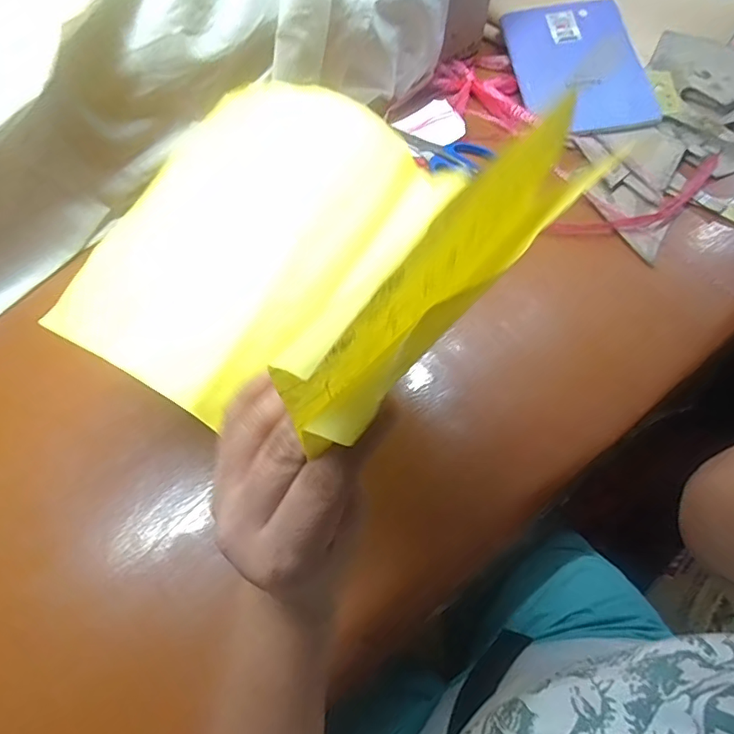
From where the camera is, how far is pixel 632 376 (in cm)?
46.9

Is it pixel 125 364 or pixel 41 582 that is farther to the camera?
pixel 41 582

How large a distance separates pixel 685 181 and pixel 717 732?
0.532 metres

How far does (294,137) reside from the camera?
334 millimetres

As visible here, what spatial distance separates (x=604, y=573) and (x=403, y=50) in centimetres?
58.1

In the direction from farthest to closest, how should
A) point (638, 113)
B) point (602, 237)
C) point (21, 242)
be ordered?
point (638, 113), point (602, 237), point (21, 242)

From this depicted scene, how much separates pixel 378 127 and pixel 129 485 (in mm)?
342

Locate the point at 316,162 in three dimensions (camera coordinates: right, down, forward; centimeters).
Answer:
(-3.2, -13.2, 32.6)

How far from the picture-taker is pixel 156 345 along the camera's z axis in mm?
267

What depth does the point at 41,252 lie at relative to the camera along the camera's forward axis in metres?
0.495

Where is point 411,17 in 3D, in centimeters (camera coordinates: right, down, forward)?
(4.3, -34.0, 49.2)

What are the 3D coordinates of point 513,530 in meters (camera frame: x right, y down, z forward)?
(0.131, 0.146, 0.451)

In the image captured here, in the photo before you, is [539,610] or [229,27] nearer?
[229,27]

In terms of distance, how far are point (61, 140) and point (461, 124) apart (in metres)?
0.407

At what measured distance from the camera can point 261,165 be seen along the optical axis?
33.5cm

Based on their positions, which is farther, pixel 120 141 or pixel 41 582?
pixel 120 141

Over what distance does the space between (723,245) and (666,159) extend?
0.116 metres

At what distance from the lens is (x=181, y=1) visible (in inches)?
14.90

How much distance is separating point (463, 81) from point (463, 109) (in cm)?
5.5

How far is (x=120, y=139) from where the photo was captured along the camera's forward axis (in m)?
0.459

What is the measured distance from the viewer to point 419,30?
0.511 meters

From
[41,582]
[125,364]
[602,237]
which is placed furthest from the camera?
[602,237]

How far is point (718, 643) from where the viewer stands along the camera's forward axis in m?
0.272
